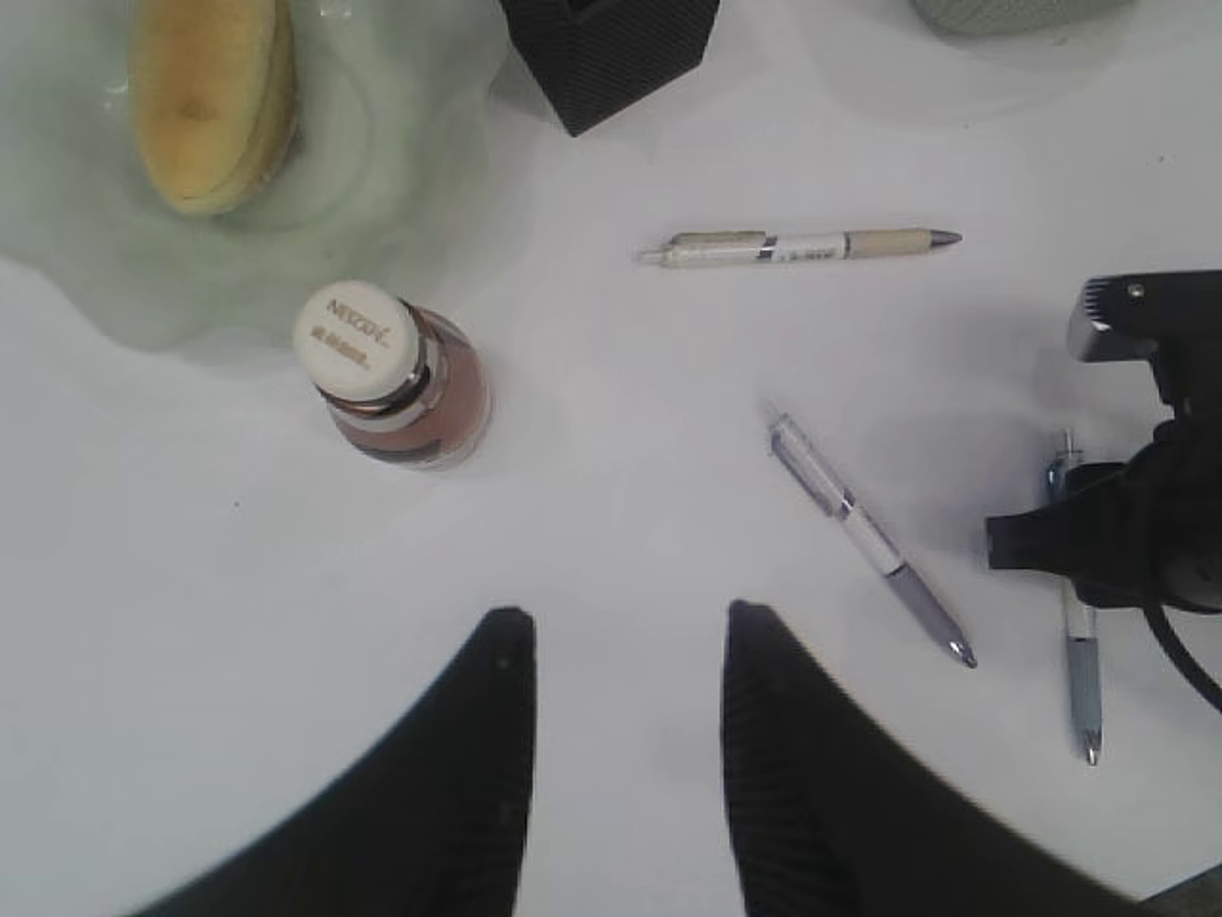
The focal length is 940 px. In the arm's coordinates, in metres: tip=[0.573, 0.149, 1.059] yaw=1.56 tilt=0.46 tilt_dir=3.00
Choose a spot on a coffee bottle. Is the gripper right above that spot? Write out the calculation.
Coffee bottle: at (390, 371)
Going straight down, the gripper lands at: (574, 559)
Error right in the picture ≈ -0.055 m
Error up in the picture ≈ 0.058 m
Picture right, in the arm's axes = (cos(yaw), sin(yaw)) = (cos(1.56), sin(1.56)) = (0.011, 1.000)
Picture up, in the arm's axes = (-sin(yaw), cos(yaw)) = (-1.000, 0.011)
Move = error right * picture right + error up * picture up = -0.055 * (0.011, 1.000) + 0.058 * (-1.000, 0.011) = (-0.059, -0.054) m
Target = tip + move = (0.573, 0.149) + (-0.059, -0.054) = (0.514, 0.095) m
Length of the move = sqrt((-0.059)^2 + (-0.054)^2) = 0.080 m
Lined up (within 0.02 m)? 0.080 >= 0.02, so no
